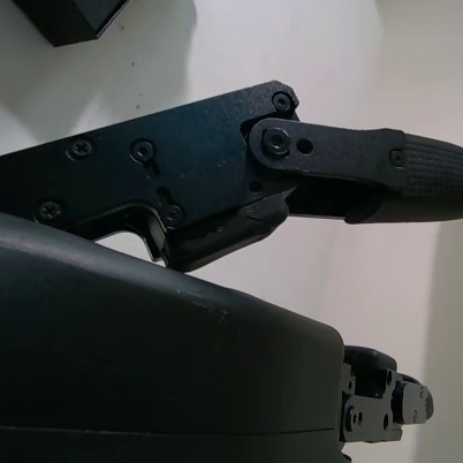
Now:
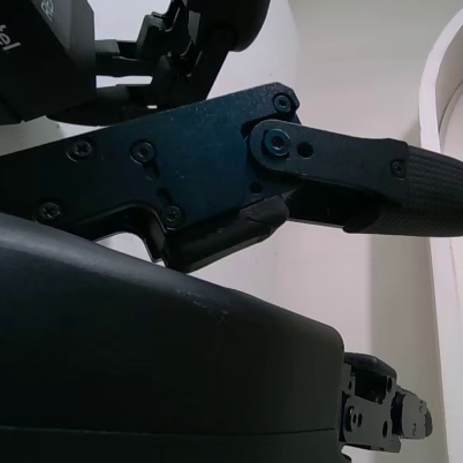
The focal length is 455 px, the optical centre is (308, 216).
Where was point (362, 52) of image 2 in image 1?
[447, 51]
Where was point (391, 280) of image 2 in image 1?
[453, 280]
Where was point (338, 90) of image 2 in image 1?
[418, 88]
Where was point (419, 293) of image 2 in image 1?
out of view
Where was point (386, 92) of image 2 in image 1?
out of view
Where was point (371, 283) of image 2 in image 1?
[432, 281]
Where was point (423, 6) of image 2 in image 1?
out of view
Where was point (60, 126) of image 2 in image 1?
[137, 64]
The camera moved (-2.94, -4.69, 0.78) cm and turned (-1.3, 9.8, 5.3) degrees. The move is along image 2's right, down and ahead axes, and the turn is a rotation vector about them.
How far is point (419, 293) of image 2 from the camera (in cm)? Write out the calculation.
Match in image 1: out of view, so can't triangulate
Depth by eye ~ 92.1 cm
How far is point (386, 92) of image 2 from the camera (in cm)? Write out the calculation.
Match in image 1: out of view, so can't triangulate
Depth by eye ~ 118.2 cm
